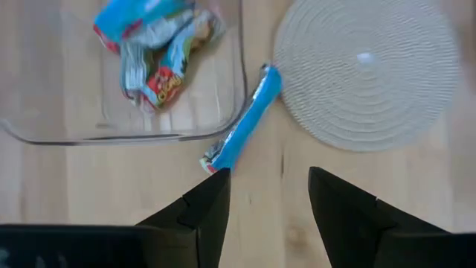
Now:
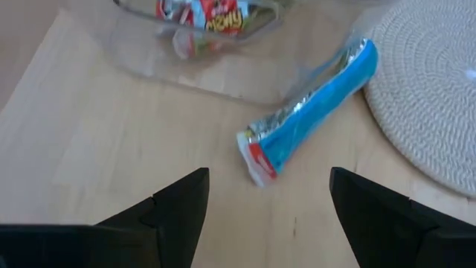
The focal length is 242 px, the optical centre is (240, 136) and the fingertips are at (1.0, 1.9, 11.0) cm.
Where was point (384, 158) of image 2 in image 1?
[302, 141]
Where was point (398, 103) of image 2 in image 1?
[305, 99]
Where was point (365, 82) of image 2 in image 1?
[276, 96]
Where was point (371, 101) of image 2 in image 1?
[286, 104]
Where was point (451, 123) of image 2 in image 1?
[347, 103]
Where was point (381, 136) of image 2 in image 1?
[297, 127]
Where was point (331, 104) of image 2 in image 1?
[252, 125]
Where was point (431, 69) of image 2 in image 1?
[330, 63]
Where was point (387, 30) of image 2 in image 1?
[286, 39]
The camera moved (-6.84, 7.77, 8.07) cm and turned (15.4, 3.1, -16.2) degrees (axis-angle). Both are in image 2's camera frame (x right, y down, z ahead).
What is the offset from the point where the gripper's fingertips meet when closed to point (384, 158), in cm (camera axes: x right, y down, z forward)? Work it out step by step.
Same point in image 1: (302, 141)
Lens distortion: small
With the camera's turn undone = (302, 141) rotated by (-15.4, -3.1, 16.2) degrees = (278, 223)
Disparity in x = 278 - 384 = -106 px
Pixels from centre = 278 - 240 = 38 px
Depth = (focal length * move right - pixels from centre * move ahead) / disparity = (242 * (-6.84) - 38 * 8.07) / (-106) = (-1655.28 - 306.66) / (-106) = -1961.94 / (-106) = 18.5 cm
Right of the camera ≈ 11.2 cm
Down from the camera ≈ 1.8 cm
From the fingertips = (right, down, depth) - fingertips = (11.2, 1.8, 18.5) - (1.0, 1.9, 11.0) = (10.2, -0.1, 7.5) cm
Between the fingers? no
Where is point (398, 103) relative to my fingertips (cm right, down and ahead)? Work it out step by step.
Same point in image 1: (305, 99)
Lens distortion: small
With the camera's turn undone = (305, 99) rotated by (-15.4, -3.1, 16.2) degrees = (290, 181)
Disparity in x = 290 - 398 = -108 px
Pixels from centre = 290 - 240 = 50 px
Depth = (focal length * move right - pixels from centre * move ahead) / disparity = (242 * (-6.84) - 50 * 8.07) / (-108) = (-1655.28 - 403.5) / (-108) = -2058.78 / (-108) = 19.1 cm
Right of the camera ≈ 12.7 cm
Down from the camera ≈ -2.7 cm
From the fingertips = (right, down, depth) - fingertips = (12.7, -2.7, 19.1) - (1.0, 1.9, 11.0) = (11.7, -4.6, 8.1) cm
Between the fingers? no
